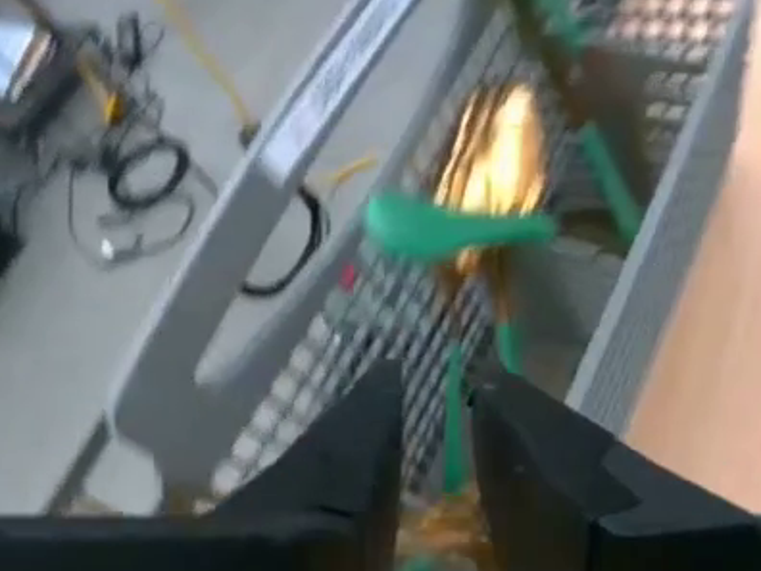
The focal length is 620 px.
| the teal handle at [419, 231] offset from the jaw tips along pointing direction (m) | 0.049 |
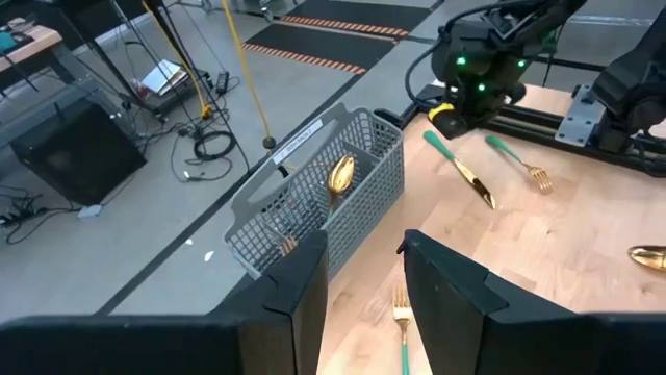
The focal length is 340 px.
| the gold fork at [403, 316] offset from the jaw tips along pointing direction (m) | 0.300 |
